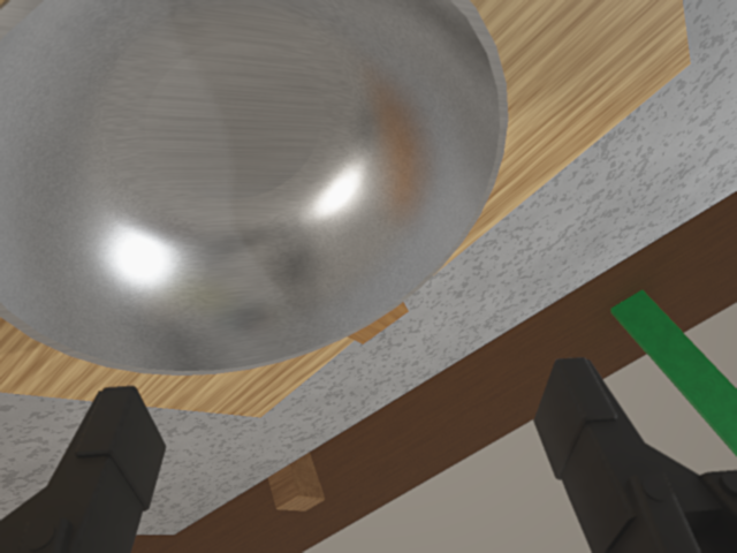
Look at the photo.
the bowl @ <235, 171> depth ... 19.0 cm
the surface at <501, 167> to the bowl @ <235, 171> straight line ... 14.1 cm
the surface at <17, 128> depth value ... 12.8 cm
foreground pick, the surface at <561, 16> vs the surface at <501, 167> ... the surface at <561, 16>
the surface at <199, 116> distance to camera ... 16.8 cm
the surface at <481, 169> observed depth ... 17.2 cm
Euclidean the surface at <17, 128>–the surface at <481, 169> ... 14.1 cm
